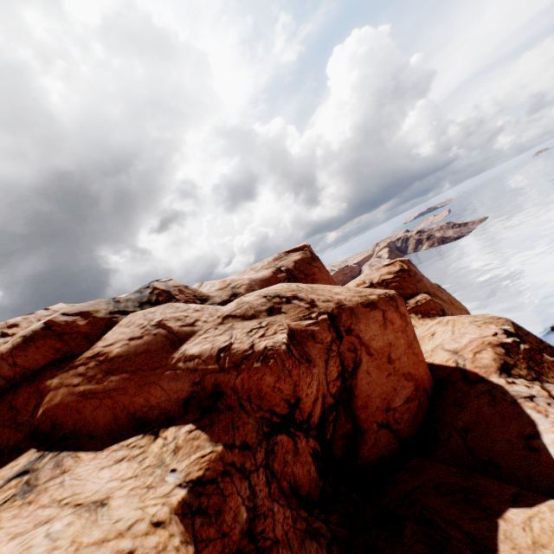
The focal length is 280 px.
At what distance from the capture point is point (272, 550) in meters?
9.36

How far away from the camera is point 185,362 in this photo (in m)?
14.0

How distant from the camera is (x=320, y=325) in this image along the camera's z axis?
622 inches

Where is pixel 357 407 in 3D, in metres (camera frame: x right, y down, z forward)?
(4.80, 7.72, 16.42)

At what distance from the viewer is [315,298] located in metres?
18.8

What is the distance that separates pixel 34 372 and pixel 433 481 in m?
20.3

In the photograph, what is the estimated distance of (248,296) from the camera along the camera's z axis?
62.5 feet

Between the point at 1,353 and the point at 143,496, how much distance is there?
12590mm

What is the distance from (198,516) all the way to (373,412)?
11567mm

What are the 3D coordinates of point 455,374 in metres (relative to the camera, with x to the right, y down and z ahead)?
(12.71, 6.93, 19.70)

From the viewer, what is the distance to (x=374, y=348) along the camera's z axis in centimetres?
1784

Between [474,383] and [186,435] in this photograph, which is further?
[474,383]

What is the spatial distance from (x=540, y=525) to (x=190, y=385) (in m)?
14.5

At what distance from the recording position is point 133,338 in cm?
1543

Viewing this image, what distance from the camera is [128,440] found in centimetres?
1161

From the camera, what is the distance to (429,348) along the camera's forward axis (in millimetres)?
23406

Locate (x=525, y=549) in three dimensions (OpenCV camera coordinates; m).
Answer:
(8.21, 8.98, 9.13)

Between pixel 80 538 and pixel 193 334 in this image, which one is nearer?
pixel 80 538

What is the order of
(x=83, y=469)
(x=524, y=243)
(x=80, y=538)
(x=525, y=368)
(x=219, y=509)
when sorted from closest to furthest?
(x=80, y=538), (x=219, y=509), (x=83, y=469), (x=525, y=368), (x=524, y=243)

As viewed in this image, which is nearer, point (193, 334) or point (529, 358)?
point (193, 334)

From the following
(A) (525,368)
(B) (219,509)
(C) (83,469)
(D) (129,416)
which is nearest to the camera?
(B) (219,509)

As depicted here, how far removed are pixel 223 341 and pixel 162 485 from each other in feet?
21.8

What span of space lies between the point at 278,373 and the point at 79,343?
468 inches
